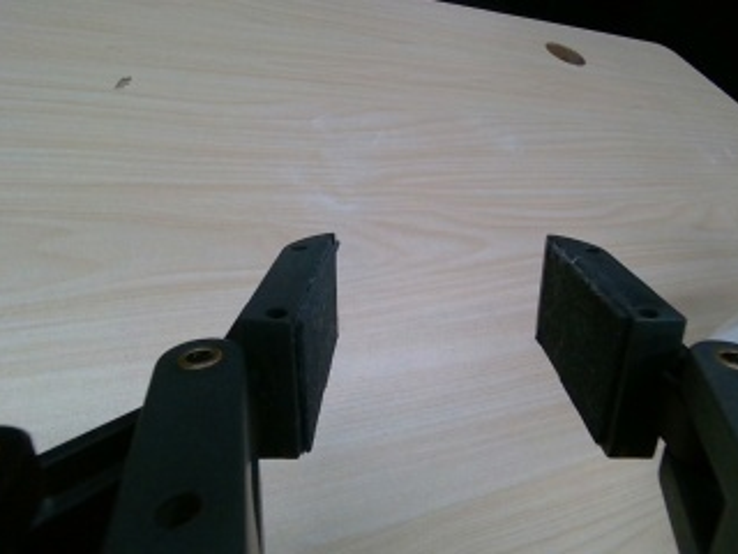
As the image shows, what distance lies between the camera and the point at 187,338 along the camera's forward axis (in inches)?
8.27

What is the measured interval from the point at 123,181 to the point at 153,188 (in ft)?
0.047

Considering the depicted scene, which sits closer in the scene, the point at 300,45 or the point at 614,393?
the point at 614,393

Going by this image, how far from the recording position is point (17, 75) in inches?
11.43

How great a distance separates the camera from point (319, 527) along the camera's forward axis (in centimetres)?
17.5

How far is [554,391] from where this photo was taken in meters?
0.236

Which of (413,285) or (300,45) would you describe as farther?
(300,45)

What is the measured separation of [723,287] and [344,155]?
0.901 ft

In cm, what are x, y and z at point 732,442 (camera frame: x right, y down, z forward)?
(4.2, 1.9, 5.4)

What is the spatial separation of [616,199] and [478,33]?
25.4 centimetres

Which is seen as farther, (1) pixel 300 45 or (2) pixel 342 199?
(1) pixel 300 45

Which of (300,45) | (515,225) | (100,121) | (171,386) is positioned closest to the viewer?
(171,386)

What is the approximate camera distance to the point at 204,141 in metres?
0.292

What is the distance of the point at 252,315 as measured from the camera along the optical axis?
0.082m

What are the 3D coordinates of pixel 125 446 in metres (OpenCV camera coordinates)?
(-0.034, 0.024, 0.074)

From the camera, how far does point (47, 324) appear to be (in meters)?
0.201

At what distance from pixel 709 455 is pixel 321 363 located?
0.211ft

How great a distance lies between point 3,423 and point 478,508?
0.556 feet

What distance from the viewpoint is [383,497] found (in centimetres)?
18.6

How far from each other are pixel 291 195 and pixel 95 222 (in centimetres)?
9.5

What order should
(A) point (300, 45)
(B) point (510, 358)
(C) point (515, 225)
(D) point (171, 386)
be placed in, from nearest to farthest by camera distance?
(D) point (171, 386) < (B) point (510, 358) < (C) point (515, 225) < (A) point (300, 45)

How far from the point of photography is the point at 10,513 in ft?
0.192

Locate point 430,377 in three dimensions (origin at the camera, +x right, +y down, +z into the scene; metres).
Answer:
(0.028, 0.045, 0.225)
